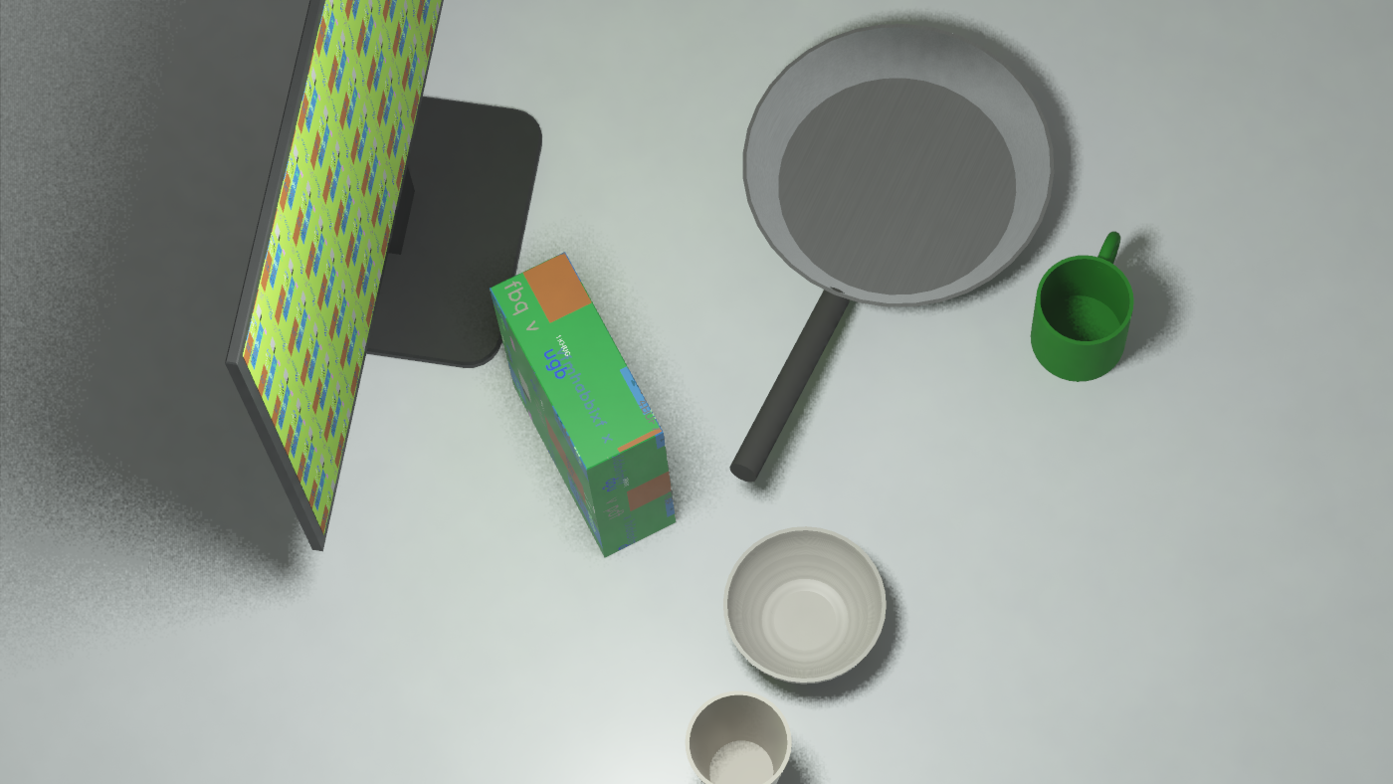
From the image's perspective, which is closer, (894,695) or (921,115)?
(894,695)

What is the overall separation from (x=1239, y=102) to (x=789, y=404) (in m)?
0.45

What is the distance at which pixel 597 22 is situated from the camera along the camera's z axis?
2688 mm

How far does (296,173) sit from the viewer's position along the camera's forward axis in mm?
2163

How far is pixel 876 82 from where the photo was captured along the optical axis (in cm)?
265.6

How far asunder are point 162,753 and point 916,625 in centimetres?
56.8

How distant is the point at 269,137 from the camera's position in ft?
8.74

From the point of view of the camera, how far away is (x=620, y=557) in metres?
2.53

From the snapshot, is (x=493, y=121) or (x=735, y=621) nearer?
(x=735, y=621)

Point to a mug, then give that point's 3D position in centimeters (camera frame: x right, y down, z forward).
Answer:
(1083, 314), at (29.7, -5.9, 257.9)

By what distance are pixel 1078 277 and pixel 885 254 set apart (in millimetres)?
154

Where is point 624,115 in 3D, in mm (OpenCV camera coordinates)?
(-57, -219, 2658)

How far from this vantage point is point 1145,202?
8.577 ft

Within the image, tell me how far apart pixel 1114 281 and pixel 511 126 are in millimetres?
492

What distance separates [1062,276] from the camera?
254.0cm

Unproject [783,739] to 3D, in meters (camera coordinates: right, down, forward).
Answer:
(0.062, 0.249, 2.400)

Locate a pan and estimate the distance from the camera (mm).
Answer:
[890, 182], 2624 mm

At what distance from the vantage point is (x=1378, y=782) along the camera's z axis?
244.4 cm
